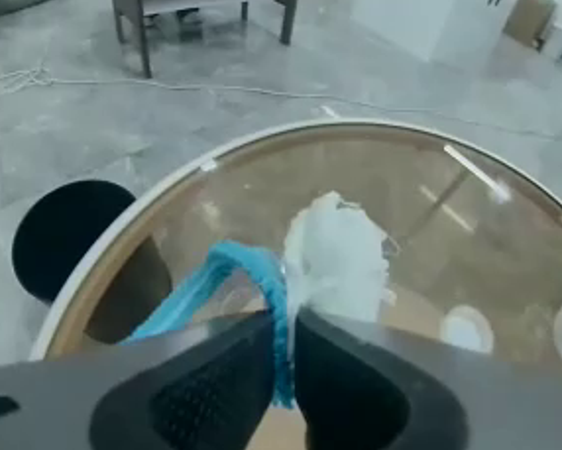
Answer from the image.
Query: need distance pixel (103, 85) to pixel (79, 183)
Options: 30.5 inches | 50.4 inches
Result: 30.5 inches
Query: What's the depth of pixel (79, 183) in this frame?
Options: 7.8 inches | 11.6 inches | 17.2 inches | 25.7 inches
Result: 17.2 inches
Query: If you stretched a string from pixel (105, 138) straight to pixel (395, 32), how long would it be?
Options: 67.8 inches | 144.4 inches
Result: 67.8 inches
